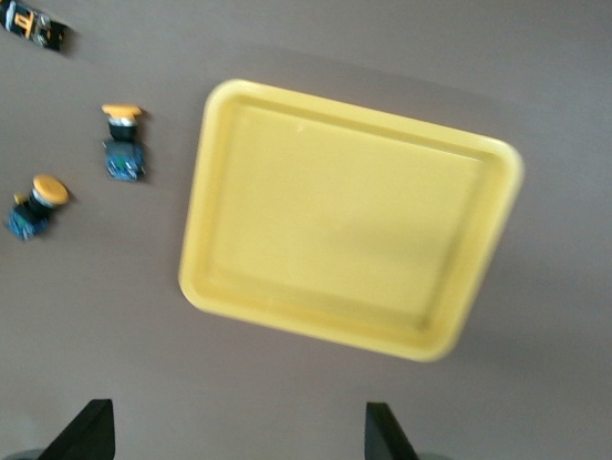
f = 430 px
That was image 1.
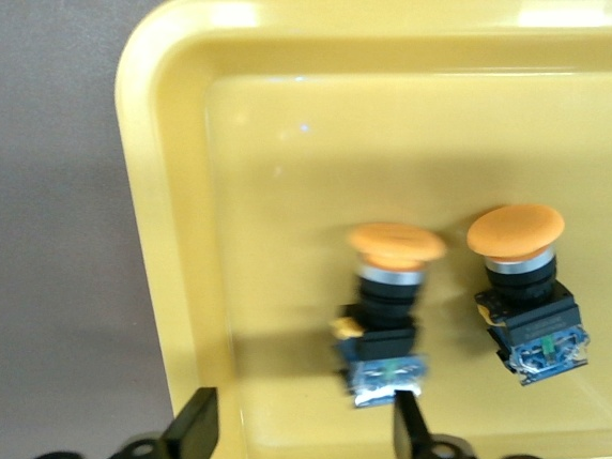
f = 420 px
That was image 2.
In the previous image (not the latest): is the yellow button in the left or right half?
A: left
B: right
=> A
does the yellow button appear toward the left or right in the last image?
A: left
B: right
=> B
